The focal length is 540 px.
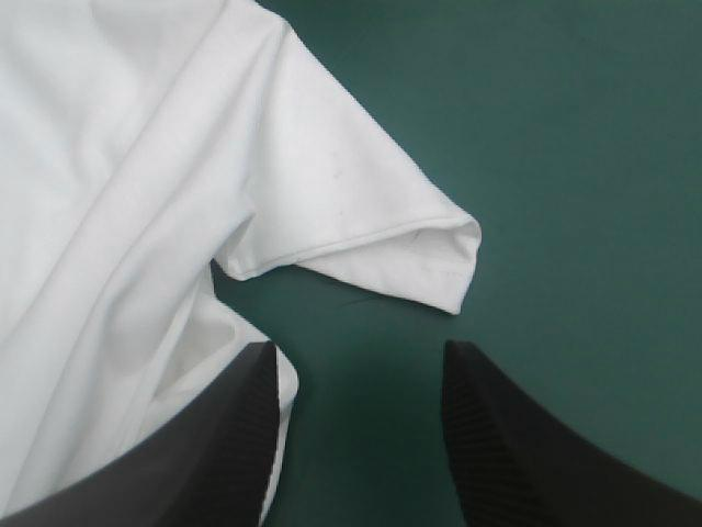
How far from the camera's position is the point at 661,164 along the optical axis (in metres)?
0.230

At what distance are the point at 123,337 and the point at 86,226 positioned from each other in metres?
0.053

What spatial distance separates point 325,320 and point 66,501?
0.526ft

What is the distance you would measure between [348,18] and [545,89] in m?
0.097

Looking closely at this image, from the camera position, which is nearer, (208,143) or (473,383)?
(473,383)

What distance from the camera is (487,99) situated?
24.3 cm

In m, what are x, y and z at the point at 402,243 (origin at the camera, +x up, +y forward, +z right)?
(-0.002, 0.228, 0.022)

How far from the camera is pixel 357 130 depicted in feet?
0.796

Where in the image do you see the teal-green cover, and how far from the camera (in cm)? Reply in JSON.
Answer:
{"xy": [569, 164], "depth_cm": 23.3}

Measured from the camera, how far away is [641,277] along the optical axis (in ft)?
0.717

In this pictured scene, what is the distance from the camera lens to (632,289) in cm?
21.8

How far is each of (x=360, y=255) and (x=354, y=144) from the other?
0.167 ft

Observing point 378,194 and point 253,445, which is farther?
point 378,194

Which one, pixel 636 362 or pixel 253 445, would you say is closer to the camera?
pixel 253 445

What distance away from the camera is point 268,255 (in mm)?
230

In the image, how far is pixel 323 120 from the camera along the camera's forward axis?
245mm

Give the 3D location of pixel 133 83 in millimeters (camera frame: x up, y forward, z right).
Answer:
(72, 257, -102)

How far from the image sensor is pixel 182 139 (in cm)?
24.6
